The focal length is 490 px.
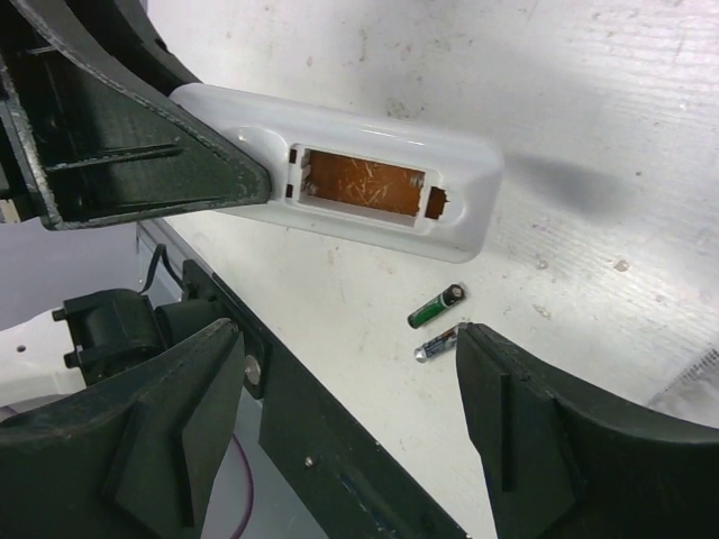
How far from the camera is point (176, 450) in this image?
0.313ft

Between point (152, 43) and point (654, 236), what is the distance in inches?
8.80

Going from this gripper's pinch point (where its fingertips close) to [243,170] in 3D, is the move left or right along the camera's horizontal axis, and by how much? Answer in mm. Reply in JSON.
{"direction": "left", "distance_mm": 39}

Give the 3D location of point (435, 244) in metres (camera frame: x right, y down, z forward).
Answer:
(0.029, -0.010, 0.185)

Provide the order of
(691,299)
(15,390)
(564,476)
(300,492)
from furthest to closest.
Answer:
(300,492), (15,390), (691,299), (564,476)

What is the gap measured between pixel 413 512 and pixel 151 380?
0.294m

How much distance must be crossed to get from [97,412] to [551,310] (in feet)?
0.687

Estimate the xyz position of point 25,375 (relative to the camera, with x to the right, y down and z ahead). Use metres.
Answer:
(-0.276, 0.088, 0.399)

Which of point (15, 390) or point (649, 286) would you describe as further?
point (15, 390)

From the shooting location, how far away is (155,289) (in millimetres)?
716

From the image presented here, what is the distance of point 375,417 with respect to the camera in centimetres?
35.5

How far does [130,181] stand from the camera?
0.611ft

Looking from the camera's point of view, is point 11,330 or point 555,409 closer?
point 555,409

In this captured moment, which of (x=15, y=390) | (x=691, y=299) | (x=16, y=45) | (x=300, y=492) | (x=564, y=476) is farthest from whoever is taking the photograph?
(x=300, y=492)

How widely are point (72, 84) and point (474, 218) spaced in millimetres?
153

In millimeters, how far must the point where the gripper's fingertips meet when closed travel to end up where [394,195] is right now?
61

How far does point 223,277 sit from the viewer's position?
0.532 metres

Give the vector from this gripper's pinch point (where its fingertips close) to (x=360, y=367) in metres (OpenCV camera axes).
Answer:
(0.004, 0.055, 0.212)

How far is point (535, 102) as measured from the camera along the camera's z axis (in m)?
0.229

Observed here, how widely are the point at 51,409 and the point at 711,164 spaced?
21.6 cm

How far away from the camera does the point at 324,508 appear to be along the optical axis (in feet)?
1.392

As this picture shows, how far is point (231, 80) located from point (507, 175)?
0.313 m

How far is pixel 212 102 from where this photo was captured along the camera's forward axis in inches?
7.19

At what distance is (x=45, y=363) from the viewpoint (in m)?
0.405

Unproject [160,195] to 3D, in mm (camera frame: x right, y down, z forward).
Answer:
(-77, -28, 188)

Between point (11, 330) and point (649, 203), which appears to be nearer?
point (649, 203)

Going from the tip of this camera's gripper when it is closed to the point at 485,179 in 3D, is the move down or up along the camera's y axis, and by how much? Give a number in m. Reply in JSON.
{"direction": "up", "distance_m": 0.050}
